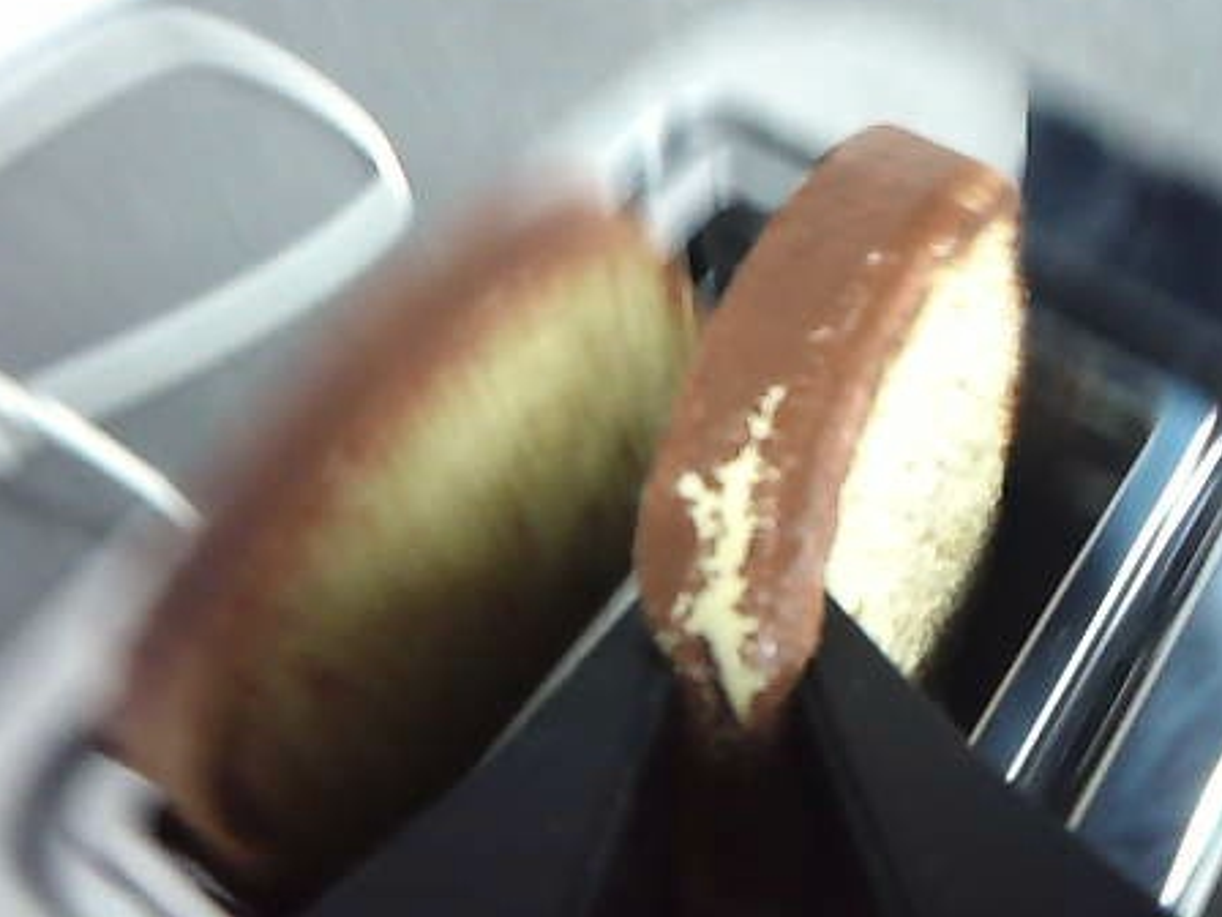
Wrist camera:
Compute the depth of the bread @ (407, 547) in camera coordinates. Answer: 0.167 m.
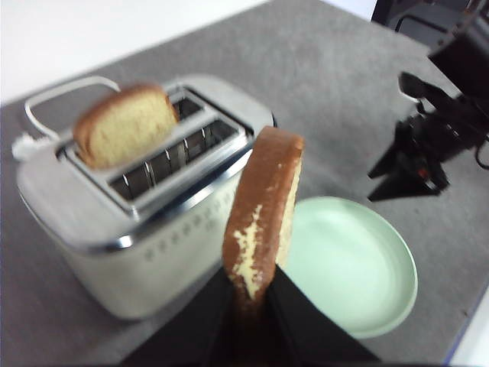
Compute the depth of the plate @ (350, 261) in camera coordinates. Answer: 0.486 m.
